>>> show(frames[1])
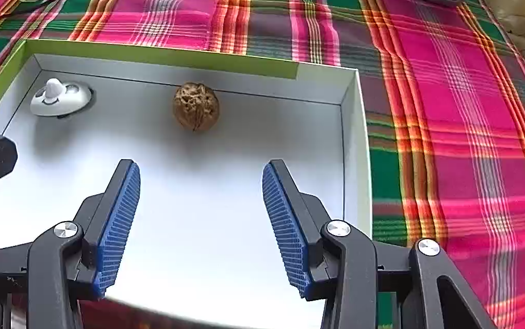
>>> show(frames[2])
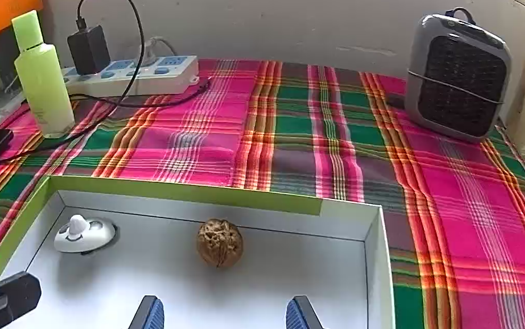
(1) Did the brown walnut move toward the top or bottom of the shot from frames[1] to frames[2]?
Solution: bottom
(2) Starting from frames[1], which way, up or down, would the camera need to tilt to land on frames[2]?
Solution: up
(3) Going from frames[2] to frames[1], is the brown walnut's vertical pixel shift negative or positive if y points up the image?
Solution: positive
